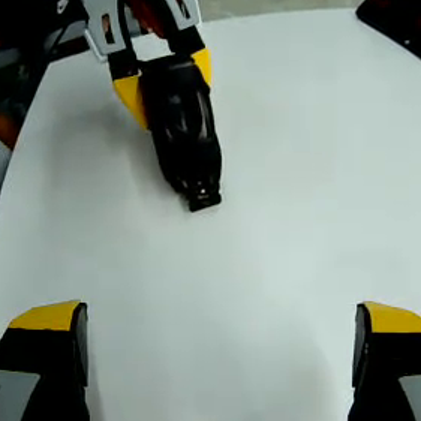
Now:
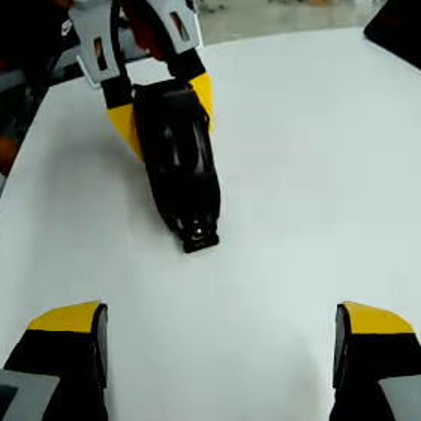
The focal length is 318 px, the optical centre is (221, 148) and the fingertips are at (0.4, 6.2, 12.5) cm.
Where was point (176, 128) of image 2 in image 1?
[183, 96]
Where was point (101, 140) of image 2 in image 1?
[104, 111]
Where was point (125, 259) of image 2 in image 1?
[130, 224]
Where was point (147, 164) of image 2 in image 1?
[152, 132]
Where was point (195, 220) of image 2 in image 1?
[199, 182]
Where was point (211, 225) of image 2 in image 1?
[214, 185]
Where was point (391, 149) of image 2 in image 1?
[380, 123]
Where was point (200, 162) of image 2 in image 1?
[203, 128]
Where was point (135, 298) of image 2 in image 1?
[138, 264]
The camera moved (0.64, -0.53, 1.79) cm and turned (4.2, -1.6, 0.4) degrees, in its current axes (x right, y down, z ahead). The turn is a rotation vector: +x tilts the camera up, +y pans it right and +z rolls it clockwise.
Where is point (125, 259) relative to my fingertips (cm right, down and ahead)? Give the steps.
Same point in image 1: (130, 224)
Lens distortion: too large to triangulate
Depth ~ 19.8 cm
Right of the camera ~ -6.5 cm
Down from the camera ~ 7.5 cm
From the fingertips = (right, down, depth) - fingertips = (-6.5, 7.5, 19.8) - (0.4, 6.2, 12.5) = (-6.9, 1.3, 7.3) cm
Between the fingers? no
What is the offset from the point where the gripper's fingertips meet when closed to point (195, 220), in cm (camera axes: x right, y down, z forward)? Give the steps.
Same point in image 1: (199, 182)
Lens distortion: too large to triangulate
Depth ~ 19.9 cm
Right of the camera ~ -1.7 cm
Down from the camera ~ 4.7 cm
From the fingertips = (right, down, depth) - fingertips = (-1.7, 4.7, 19.9) - (0.4, 6.2, 12.5) = (-2.1, -1.5, 7.4) cm
Between the fingers? no
